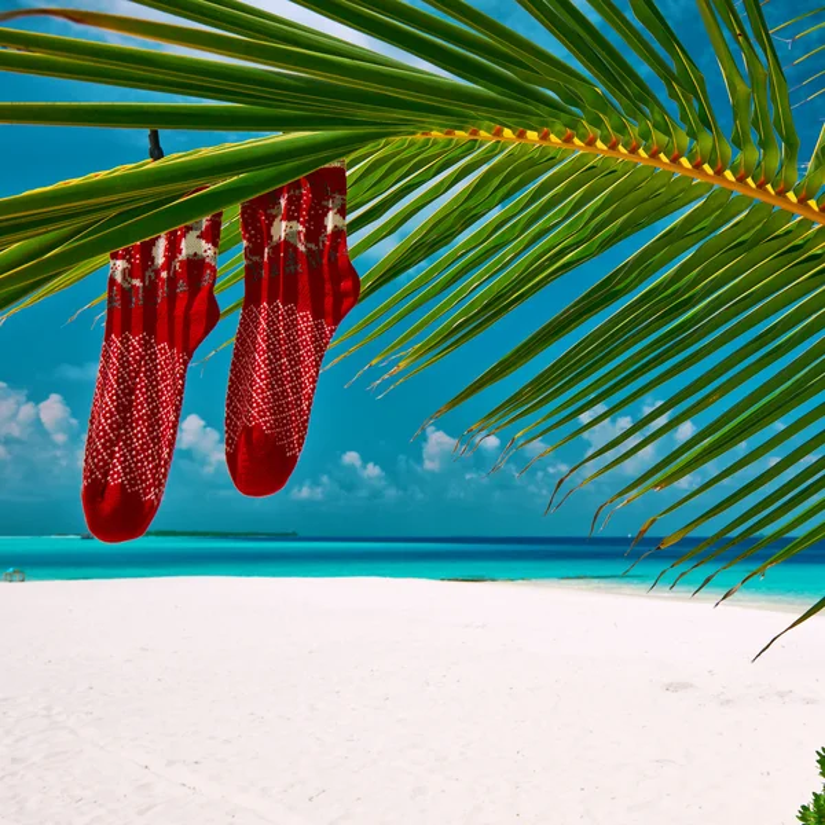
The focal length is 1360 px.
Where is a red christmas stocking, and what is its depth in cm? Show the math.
Location: (286, 323)
Opposite edges: (253, 494), (314, 172)
Size in pixels = sqrt((314 - 253)^2 + (494 - 172)^2) = 328 px
Real size: about 31.0 cm
Depth = focal length * real size / size in pixels = 1360 * 31.0 / 328 = 128.5 cm
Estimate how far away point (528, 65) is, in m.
1.24
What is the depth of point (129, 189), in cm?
122.2
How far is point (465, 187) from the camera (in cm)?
127.8
